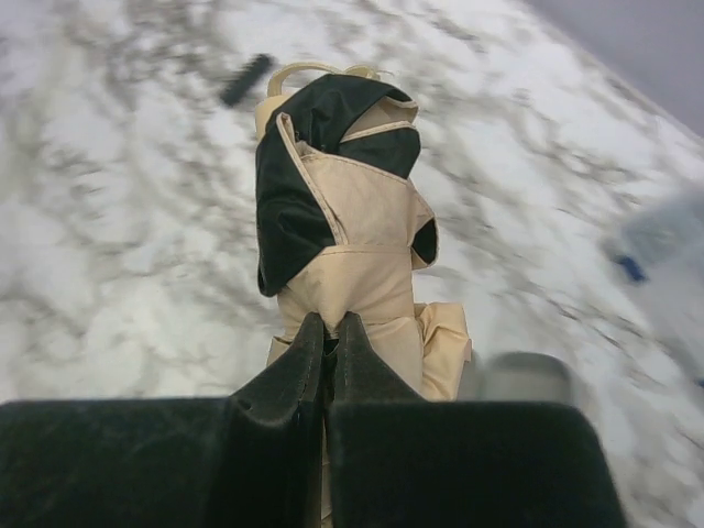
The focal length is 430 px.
[request] Need depth of point x=411, y=44 from the camera.
(1) 72.5 centimetres
(2) 48.8 centimetres
(3) 159.6 centimetres
(4) 107.6 centimetres
[reply] 2
[request] How far is point x=1, y=310 from me, looking through this camera?
(1) 43.1 centimetres
(2) 22.2 centimetres
[reply] 1
[request] Looking at this photo, would you say point x=307, y=381 is nearer to the camera than point x=226, y=301?
(1) No
(2) Yes
[reply] 2
[request] Work out which of point x=666, y=231 and point x=398, y=424 is closer to the camera.
(1) point x=398, y=424
(2) point x=666, y=231
[reply] 1
[request] Guess how far point x=253, y=187 is from the lens.
(1) 45.2 centimetres
(2) 94.2 centimetres
(3) 21.7 centimetres
[reply] 1
[request] What is the true 3D distance from point x=253, y=187 to point x=226, y=301?
(1) 12.3 centimetres
(2) 2.8 centimetres
(3) 5.9 centimetres
[reply] 1
